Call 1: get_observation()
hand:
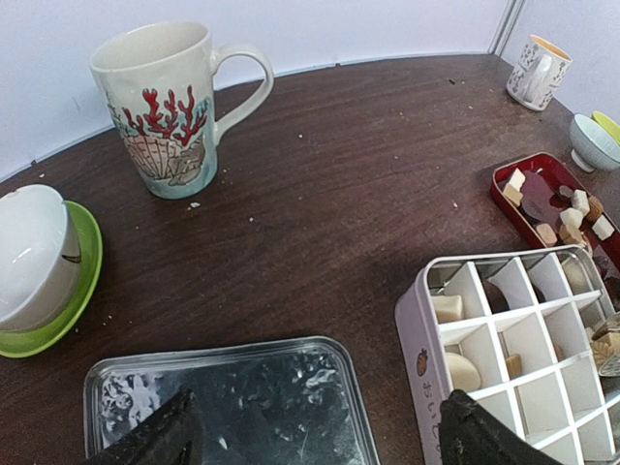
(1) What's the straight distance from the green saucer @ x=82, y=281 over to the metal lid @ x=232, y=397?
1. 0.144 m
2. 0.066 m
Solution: 1
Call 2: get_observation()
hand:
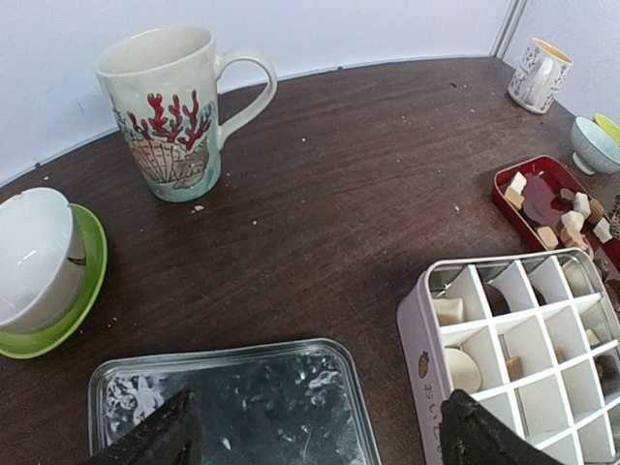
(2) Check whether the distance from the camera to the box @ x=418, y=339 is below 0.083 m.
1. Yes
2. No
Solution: 2
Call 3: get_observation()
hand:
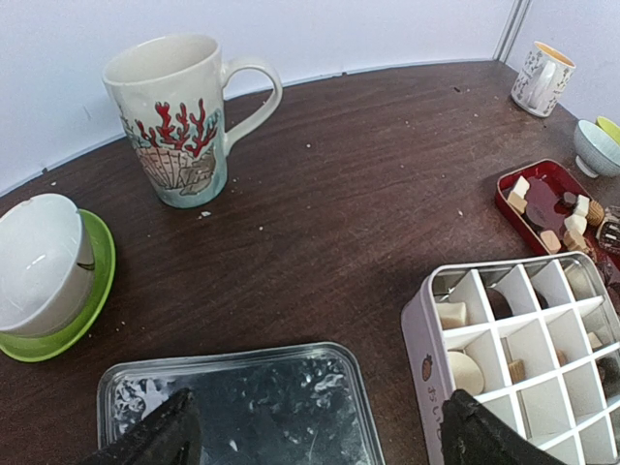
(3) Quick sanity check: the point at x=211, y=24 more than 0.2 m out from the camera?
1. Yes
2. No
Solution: 1
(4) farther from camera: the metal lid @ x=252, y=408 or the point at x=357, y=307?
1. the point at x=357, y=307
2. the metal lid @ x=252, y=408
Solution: 1
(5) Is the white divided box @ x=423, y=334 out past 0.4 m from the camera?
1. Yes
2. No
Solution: 2
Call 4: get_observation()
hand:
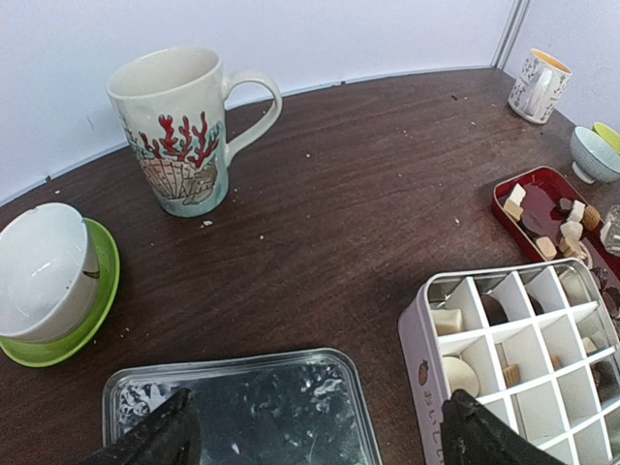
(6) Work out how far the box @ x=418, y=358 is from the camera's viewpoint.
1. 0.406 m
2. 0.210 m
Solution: 2
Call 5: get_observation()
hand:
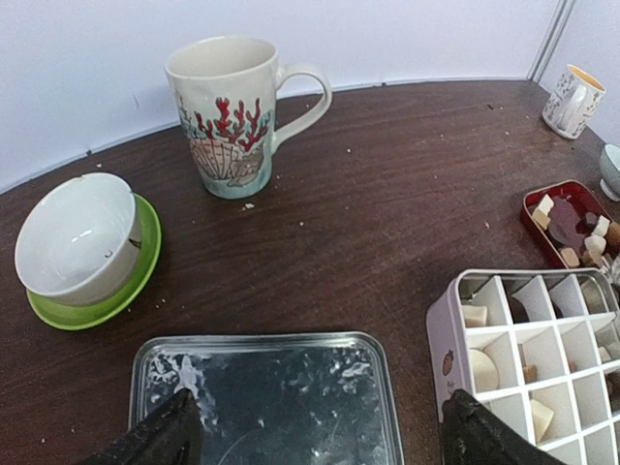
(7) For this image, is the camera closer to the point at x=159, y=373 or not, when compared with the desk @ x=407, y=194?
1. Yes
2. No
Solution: 1
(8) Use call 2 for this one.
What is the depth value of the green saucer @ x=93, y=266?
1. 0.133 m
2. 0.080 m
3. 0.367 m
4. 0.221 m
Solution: 4
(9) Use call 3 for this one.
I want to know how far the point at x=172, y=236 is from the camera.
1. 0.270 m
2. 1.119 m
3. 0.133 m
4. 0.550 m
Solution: 1
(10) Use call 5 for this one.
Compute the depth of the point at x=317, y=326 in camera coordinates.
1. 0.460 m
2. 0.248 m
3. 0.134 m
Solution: 2
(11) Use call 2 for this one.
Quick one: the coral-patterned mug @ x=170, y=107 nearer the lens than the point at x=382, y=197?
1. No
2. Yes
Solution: 2
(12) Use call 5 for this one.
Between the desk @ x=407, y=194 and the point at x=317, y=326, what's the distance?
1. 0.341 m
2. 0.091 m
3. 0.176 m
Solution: 3
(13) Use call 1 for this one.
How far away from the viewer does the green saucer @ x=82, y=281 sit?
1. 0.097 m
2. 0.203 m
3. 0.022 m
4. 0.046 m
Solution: 2
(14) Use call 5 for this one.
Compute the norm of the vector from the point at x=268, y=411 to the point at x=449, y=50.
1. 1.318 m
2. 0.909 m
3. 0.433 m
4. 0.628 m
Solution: 4
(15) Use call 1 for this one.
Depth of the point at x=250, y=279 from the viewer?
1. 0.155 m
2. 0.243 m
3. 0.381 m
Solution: 2
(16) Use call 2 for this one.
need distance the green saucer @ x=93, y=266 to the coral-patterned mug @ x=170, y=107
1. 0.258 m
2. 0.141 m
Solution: 2
